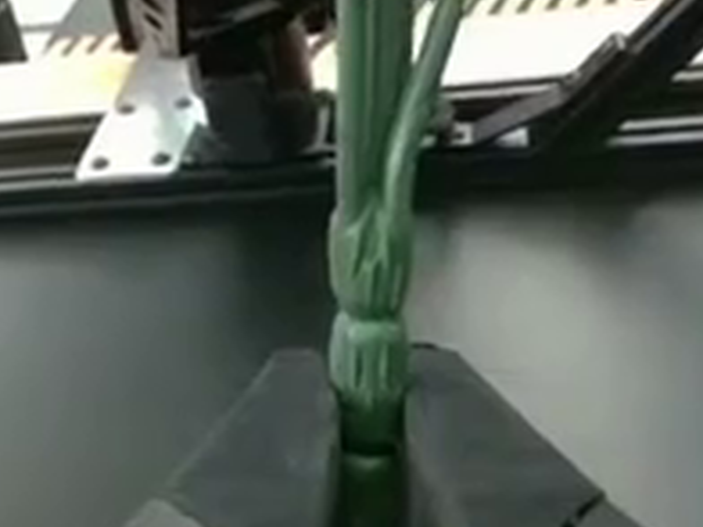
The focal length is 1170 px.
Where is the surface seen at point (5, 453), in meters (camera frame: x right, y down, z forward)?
(-0.126, 0.069, 0.417)

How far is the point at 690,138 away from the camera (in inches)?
19.91

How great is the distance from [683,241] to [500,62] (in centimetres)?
16.1

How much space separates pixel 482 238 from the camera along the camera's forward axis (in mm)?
490

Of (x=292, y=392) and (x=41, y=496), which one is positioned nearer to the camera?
(x=292, y=392)

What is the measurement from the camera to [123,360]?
0.453m

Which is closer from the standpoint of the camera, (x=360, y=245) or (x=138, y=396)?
(x=360, y=245)

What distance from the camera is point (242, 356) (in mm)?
445

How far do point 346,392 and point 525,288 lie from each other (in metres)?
0.373

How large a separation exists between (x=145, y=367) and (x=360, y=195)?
36.2cm

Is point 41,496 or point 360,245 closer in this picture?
point 360,245

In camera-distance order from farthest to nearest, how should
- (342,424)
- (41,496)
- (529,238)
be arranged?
(529,238)
(41,496)
(342,424)

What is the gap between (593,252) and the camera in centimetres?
47.3

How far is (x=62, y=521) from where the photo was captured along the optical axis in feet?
1.271

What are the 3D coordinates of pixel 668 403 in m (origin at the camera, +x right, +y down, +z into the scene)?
(0.104, 0.046, 0.401)

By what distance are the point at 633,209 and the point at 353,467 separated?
0.421m

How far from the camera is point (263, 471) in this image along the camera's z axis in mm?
78

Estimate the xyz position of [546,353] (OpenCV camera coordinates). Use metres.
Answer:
(0.069, 0.032, 0.428)

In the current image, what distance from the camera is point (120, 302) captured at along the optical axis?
482 millimetres

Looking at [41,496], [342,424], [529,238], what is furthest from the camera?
[529,238]

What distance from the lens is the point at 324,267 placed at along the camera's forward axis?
1.595ft

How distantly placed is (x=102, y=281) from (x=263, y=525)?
0.437 metres
